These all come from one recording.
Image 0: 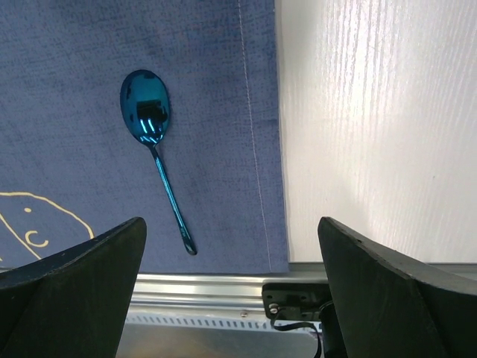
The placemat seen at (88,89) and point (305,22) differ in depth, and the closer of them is point (305,22).
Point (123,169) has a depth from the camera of 26.8 centimetres.
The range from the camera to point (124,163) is 26.4 centimetres.
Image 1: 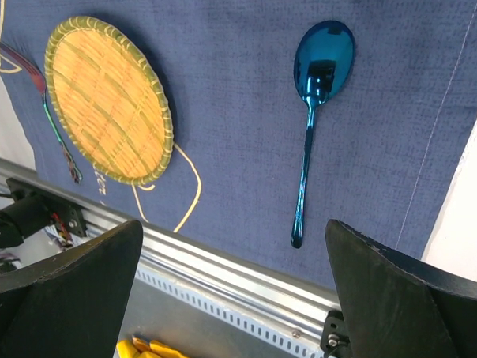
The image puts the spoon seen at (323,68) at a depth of 21.4 centimetres.
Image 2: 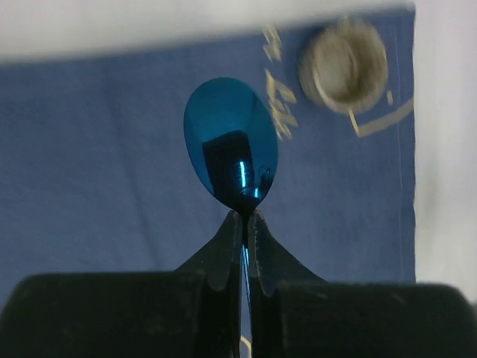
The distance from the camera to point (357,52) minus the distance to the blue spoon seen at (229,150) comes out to 15.6 centimetres.
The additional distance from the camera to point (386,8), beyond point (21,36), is 6.9 centimetres.
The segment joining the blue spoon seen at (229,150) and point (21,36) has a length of 19.6 centimetres.
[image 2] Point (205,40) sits 25.2 centimetres from the camera.
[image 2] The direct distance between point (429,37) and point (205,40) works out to 23.2 centimetres.
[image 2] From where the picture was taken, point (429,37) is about 31.2 centimetres away.
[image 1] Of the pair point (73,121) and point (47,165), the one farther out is point (47,165).
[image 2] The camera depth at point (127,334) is 3.1 centimetres.
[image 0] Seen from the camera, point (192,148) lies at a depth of 24.4 centimetres.
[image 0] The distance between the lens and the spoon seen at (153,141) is 23.2 centimetres.
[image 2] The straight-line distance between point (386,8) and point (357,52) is 5.3 centimetres.
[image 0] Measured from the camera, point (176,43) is 19.5 centimetres away.
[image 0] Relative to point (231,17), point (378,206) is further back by 8.1 centimetres.
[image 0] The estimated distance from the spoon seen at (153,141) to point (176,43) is 7.6 centimetres.
